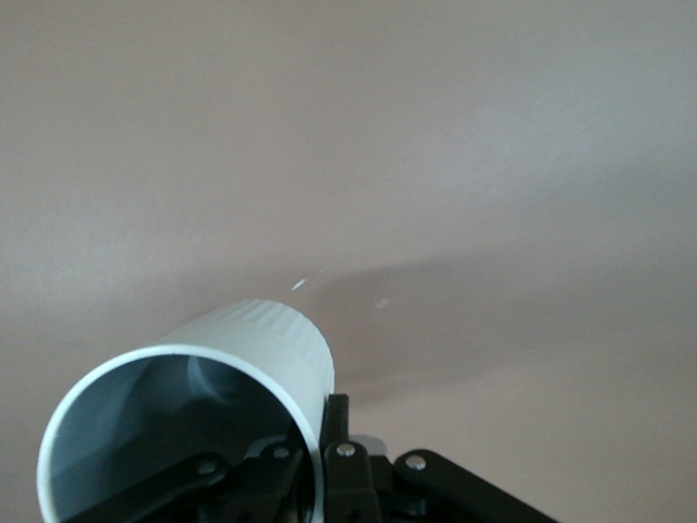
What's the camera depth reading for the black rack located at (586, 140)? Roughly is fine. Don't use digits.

Not in frame

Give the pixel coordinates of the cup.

(191, 420)

